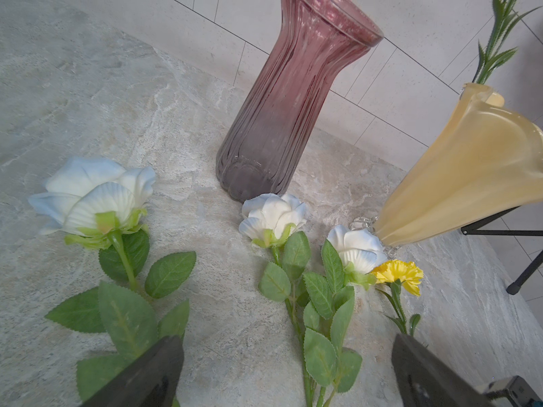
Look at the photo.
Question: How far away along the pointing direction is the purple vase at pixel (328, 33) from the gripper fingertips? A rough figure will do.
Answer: 15 cm

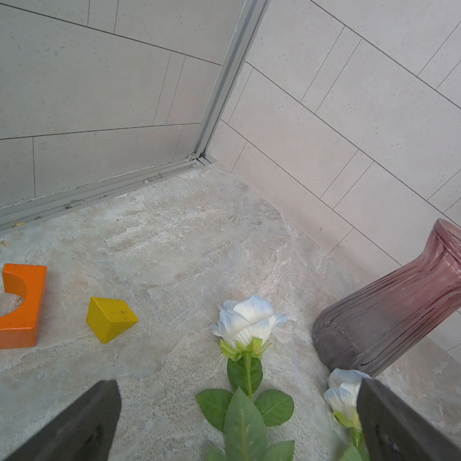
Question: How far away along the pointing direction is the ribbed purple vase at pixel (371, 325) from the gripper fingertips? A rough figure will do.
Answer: 18 cm

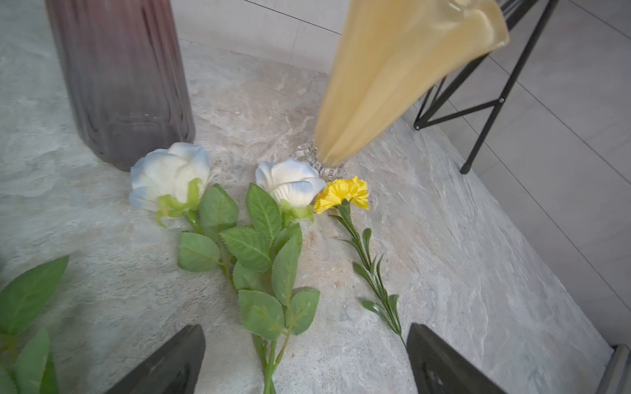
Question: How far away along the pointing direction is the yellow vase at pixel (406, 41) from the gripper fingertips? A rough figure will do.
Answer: 14 cm

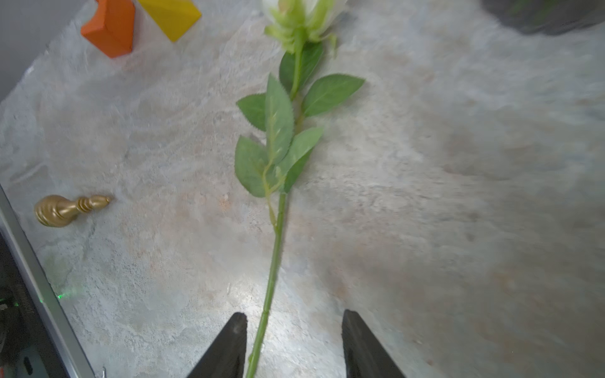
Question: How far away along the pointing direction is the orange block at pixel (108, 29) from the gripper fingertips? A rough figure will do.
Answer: 22 cm

